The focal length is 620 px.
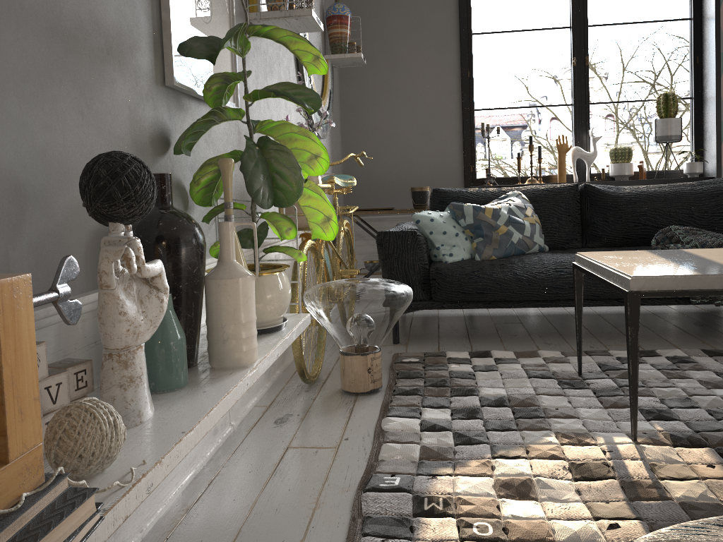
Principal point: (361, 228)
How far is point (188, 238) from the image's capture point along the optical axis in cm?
139

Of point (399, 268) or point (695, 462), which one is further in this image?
point (399, 268)

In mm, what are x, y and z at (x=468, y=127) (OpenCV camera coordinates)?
(840, -793, 4905)

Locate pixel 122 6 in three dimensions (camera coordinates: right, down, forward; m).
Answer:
(-0.57, -0.53, 1.49)

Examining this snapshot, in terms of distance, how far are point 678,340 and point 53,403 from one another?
2887 millimetres

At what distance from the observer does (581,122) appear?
15.8 ft

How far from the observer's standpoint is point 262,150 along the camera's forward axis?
5.80 ft

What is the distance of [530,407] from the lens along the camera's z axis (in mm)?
2139

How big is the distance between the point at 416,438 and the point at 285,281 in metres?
0.65

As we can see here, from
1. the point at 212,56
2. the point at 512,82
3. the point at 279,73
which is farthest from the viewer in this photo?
the point at 512,82

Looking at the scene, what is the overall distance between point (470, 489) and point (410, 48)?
148 inches

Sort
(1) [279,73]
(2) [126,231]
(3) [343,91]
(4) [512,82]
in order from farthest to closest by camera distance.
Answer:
1. (4) [512,82]
2. (3) [343,91]
3. (1) [279,73]
4. (2) [126,231]

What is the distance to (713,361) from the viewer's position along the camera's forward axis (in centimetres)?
261

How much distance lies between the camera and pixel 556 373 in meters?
2.52

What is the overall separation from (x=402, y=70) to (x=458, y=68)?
0.42m

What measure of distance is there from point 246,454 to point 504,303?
5.30ft

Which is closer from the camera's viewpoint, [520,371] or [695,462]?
[695,462]

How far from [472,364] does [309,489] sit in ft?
4.06

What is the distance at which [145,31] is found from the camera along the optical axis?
1.61 m

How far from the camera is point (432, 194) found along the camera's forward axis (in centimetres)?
374

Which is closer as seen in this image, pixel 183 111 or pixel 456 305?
pixel 183 111

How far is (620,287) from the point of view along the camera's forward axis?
1.86 m

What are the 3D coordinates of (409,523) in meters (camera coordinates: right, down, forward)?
(0.11, 0.68, 1.44)
